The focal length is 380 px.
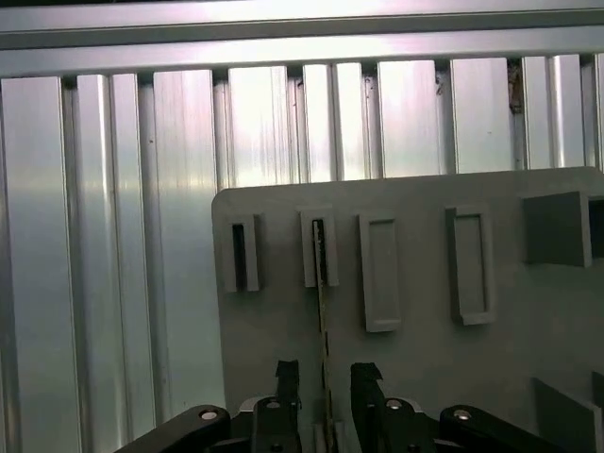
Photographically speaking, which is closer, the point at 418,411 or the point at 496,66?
the point at 418,411

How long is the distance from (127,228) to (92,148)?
0.153 ft

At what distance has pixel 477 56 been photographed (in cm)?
20.1

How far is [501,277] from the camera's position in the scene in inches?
7.59

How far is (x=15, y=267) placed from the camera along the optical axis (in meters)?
0.195

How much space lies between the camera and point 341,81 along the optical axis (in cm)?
19.9

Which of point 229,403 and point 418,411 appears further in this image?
point 229,403

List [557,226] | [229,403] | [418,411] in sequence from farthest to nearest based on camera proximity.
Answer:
[229,403], [557,226], [418,411]

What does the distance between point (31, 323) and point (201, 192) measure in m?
0.113

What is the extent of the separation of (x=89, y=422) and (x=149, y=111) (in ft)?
0.554

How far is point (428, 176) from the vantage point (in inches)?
7.58

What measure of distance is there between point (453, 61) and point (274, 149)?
0.108m

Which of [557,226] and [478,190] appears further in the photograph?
[478,190]

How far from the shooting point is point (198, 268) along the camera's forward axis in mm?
197

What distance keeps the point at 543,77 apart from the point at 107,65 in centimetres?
23.4

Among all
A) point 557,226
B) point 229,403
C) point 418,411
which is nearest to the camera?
point 418,411

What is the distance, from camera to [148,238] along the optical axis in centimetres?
19.8

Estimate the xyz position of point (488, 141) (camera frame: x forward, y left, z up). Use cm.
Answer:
(20.0, -10.1, 4.9)

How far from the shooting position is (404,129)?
0.199 metres

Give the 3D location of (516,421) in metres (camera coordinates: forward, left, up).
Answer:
(0.193, -0.113, -0.099)

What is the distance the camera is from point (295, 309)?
191 mm

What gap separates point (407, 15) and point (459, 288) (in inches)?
5.76

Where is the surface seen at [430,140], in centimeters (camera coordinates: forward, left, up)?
(19.9, -7.0, 4.9)
